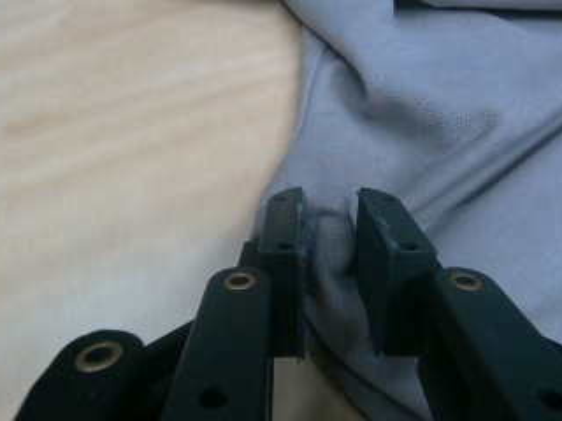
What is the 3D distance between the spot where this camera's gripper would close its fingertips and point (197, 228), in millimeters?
40

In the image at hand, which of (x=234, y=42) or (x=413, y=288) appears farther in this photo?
(x=234, y=42)

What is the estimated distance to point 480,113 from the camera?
12.1 centimetres

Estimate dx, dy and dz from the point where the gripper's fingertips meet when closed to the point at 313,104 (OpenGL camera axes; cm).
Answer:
(-0.3, 4.4, -1.9)

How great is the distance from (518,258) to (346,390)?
0.06m

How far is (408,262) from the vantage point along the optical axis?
0.07 m

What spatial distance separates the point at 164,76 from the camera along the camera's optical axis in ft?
0.51

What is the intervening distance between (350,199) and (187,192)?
5.4 cm

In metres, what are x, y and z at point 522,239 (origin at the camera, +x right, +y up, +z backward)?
(0.063, -0.008, -0.097)

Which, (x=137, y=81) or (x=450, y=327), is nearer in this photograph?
(x=450, y=327)

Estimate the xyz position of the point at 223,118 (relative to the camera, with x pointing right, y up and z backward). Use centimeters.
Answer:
(-2.1, 3.4, -14.2)

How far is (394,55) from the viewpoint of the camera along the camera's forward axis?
141 millimetres

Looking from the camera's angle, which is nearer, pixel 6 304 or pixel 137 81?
pixel 6 304

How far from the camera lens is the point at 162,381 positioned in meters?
0.07

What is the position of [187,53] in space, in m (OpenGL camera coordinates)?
(-0.039, 0.066, -0.161)

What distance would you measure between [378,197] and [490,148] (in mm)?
48

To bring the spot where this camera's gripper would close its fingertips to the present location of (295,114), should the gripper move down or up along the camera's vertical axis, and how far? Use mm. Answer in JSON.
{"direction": "up", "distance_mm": 42}

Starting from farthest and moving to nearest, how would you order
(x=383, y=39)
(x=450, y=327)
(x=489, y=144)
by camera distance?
(x=383, y=39), (x=489, y=144), (x=450, y=327)

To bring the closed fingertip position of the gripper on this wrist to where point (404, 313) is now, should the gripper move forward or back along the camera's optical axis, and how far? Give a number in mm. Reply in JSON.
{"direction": "back", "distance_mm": 38}

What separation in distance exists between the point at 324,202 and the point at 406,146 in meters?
0.04

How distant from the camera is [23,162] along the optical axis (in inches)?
5.31

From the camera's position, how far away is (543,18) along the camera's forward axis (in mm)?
164

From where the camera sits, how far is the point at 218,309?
0.06 meters

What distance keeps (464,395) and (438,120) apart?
3.42 inches

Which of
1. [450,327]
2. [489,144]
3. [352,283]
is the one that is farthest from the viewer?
[489,144]

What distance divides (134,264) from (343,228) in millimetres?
63

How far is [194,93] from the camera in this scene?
14.9 cm
